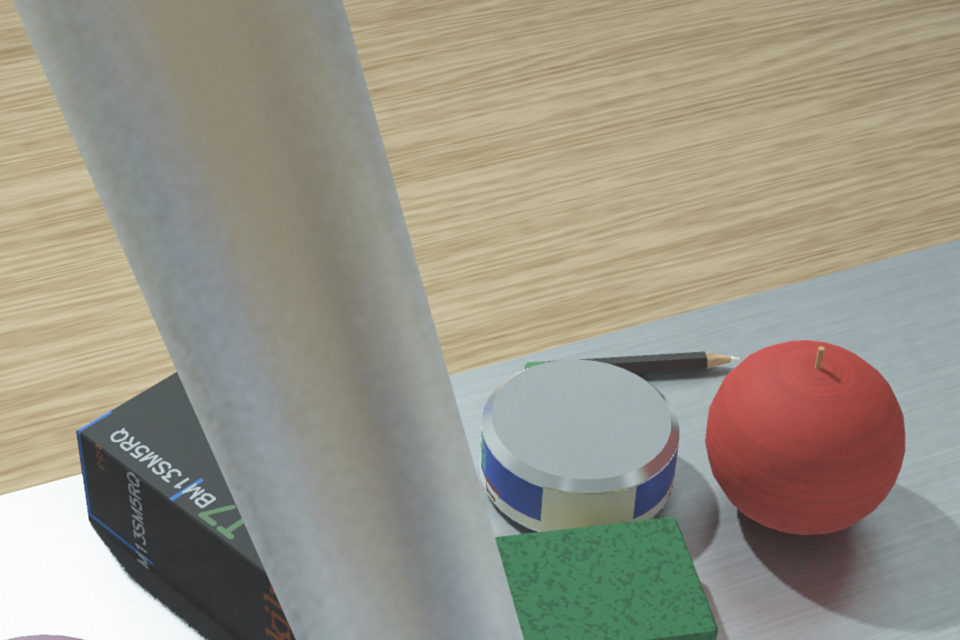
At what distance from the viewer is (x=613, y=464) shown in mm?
778

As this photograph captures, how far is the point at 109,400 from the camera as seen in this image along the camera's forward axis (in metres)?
1.967

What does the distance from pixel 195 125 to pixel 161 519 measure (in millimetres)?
466

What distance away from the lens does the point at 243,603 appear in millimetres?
722

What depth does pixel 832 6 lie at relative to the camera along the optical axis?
2.681m

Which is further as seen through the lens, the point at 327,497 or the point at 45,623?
the point at 45,623

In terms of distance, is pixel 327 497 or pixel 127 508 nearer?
pixel 327 497

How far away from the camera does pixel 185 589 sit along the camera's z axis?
2.471 feet

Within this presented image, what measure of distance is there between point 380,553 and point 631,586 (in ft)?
1.227

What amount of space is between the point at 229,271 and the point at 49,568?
1.589 feet

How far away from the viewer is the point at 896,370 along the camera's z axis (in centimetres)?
88.6

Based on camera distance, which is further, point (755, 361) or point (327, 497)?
point (755, 361)

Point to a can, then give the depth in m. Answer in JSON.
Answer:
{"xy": [578, 446], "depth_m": 0.786}

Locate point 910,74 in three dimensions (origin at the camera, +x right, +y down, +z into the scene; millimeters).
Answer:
(584, -333, 2540)

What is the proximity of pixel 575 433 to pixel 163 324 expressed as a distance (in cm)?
46.4

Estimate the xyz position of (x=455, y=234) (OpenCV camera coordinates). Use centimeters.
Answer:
(-2.9, -10.1, 221.8)

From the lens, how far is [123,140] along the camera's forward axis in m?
0.298

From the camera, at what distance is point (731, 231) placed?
224.1cm
